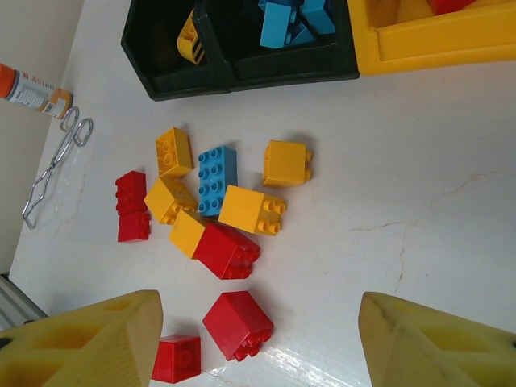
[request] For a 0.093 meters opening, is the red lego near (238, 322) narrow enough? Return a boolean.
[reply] True
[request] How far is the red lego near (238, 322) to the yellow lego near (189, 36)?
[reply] Around 0.301 meters.
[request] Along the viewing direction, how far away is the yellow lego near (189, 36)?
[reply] Around 0.351 meters.
